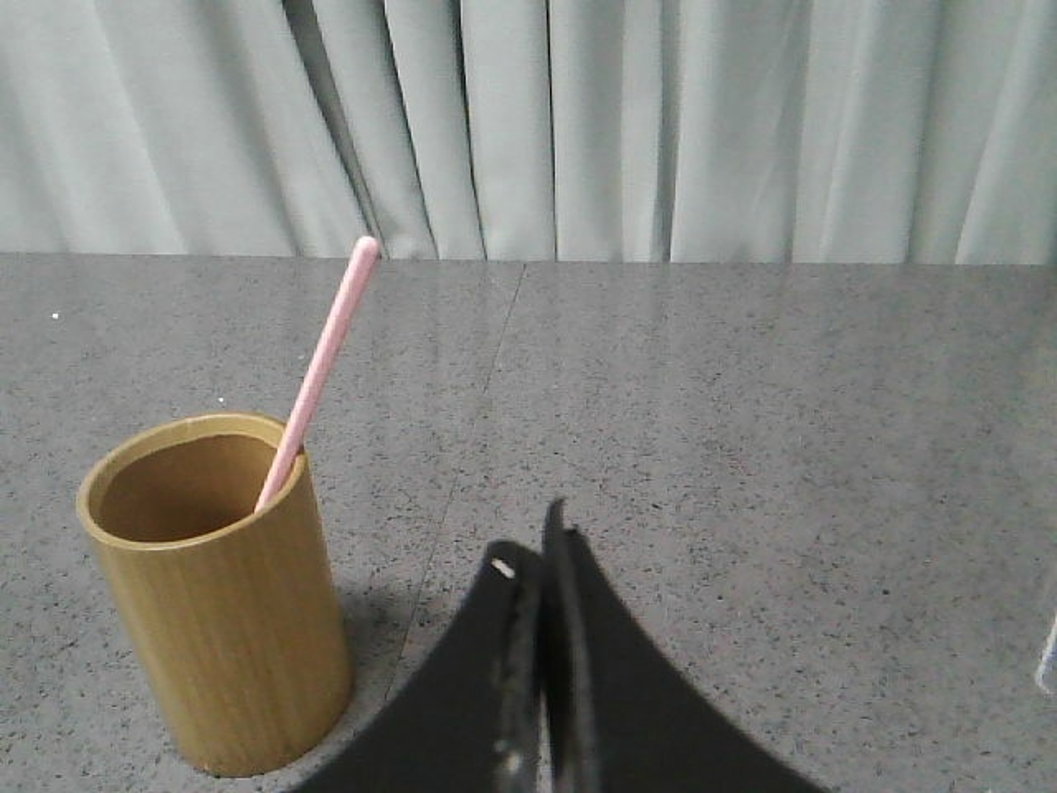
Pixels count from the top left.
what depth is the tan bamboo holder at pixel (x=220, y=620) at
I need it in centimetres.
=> Estimated at 29.4 cm.
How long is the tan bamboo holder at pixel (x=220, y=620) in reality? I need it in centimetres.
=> Around 14.9 cm long.
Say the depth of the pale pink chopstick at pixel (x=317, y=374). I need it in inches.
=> About 11.9 in from the camera.
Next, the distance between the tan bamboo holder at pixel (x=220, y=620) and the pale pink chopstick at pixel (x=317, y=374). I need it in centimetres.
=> Around 9.4 cm.
